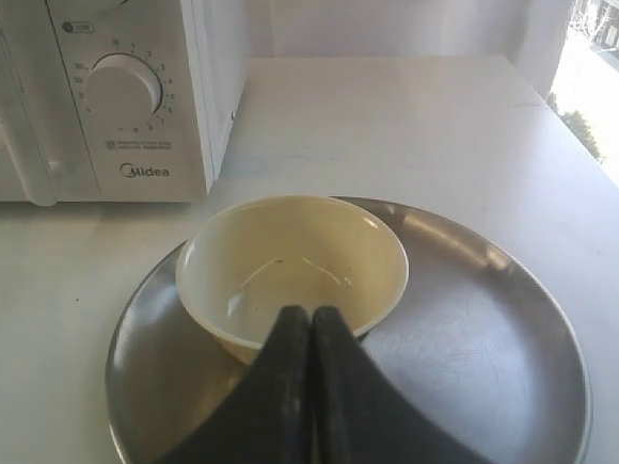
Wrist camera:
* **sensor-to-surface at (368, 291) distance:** 32 cm
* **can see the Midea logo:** yes
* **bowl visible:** yes
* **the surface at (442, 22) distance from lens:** 72 cm
